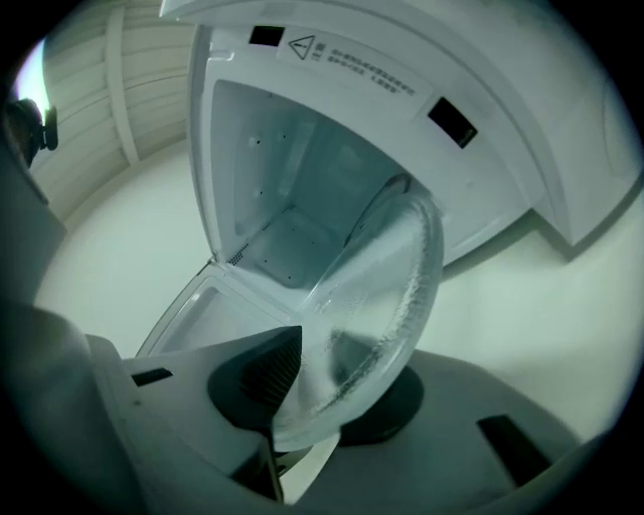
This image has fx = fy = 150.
Q1. What's the depth to the surface at (197, 320) in cm?
A1. In camera coordinates, the surface at (197, 320) has a depth of 21.8 centimetres.

Q2. Find the empty cavity floor and give the pixel.
A2. (287, 250)

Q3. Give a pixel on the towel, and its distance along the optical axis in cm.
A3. No towel in view, so I can't say.

